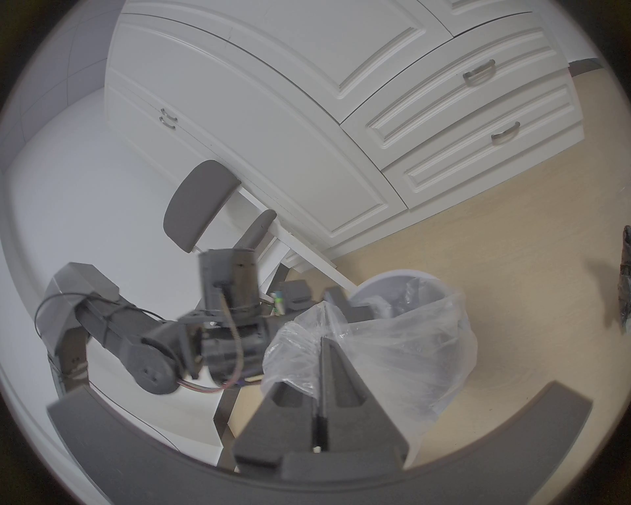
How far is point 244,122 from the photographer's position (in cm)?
45.6

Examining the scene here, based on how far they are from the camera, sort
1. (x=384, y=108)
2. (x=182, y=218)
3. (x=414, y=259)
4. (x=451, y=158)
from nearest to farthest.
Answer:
1. (x=384, y=108)
2. (x=451, y=158)
3. (x=414, y=259)
4. (x=182, y=218)

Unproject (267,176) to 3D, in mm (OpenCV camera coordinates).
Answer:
(-185, -296, 611)

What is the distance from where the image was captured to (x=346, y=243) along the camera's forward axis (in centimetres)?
79.2

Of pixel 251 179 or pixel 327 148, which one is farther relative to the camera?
pixel 251 179

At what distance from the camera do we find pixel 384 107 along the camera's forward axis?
33.2 centimetres

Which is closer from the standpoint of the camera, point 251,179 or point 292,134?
point 292,134

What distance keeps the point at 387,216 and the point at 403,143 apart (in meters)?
0.272

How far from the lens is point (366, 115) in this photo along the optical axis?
1.190 feet

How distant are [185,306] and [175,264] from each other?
0.821 feet

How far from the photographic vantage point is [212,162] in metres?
0.572

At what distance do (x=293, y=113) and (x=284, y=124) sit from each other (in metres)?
0.046

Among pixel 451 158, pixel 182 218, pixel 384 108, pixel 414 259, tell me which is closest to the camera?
pixel 384 108

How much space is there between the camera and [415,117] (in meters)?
0.326

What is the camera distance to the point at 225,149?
0.547 m

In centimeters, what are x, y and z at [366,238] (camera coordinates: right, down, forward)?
(22.5, -6.5, 73.4)

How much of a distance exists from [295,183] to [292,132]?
187 mm

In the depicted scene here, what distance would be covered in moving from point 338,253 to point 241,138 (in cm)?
66.8

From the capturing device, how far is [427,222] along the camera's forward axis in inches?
21.74

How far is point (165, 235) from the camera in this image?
80.3 cm

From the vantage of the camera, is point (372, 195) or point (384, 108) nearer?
point (384, 108)

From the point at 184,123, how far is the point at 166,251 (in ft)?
2.277

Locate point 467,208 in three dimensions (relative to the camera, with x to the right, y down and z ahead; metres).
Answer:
(0.499, -0.147, 0.431)
